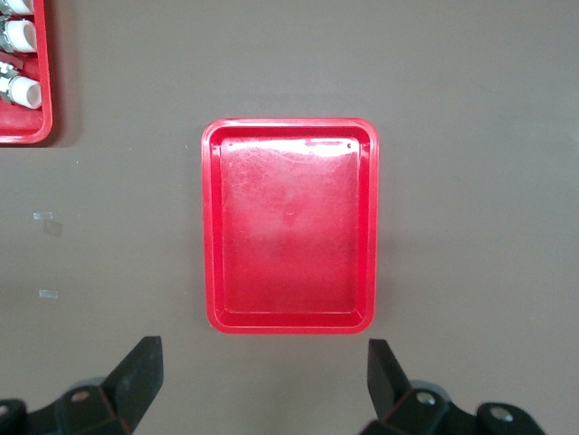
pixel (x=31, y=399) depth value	60.5 cm
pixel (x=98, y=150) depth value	55.3 cm
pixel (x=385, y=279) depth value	57.0 cm
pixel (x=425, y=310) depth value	57.5 cm
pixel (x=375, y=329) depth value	58.1 cm
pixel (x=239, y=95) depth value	54.0 cm
